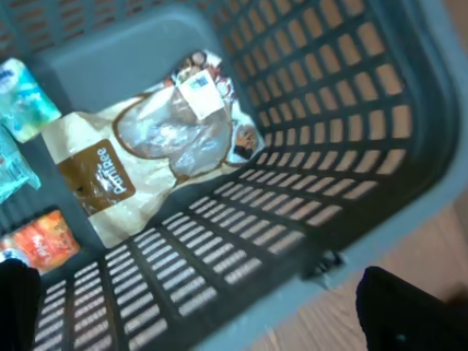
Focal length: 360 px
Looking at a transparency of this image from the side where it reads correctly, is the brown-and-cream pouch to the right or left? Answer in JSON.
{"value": "left"}
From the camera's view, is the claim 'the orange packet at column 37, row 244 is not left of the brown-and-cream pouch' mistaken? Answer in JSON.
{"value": "yes"}
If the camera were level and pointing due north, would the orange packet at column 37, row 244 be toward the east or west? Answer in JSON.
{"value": "west"}
